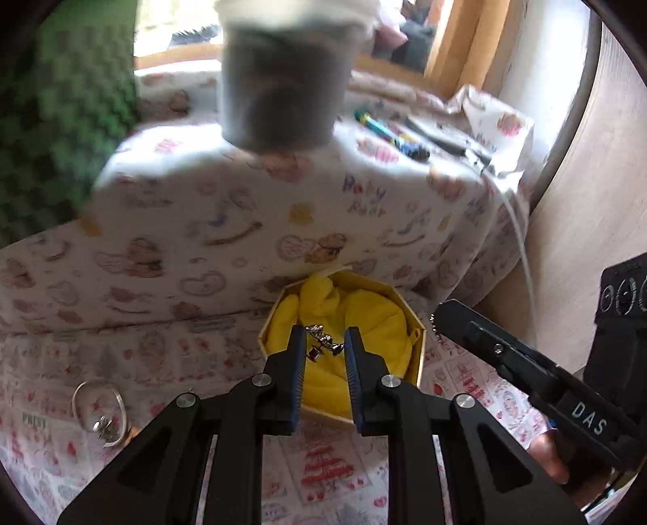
camera range to pixel x=423, y=111: 21.8 cm
the octagonal box at x=419, y=355 camera range: 16.5 cm
the grey cup at x=283, y=80 compared to pixel x=235, y=372, nearer: The grey cup at x=283, y=80
pixel x=424, y=149 depth estimate: 16.0 cm
range to pixel x=305, y=444: 15.0 cm
pixel x=111, y=271 or pixel x=368, y=318 farther away: Pixel x=368, y=318
pixel x=360, y=297 depth (from camera): 20.9 cm
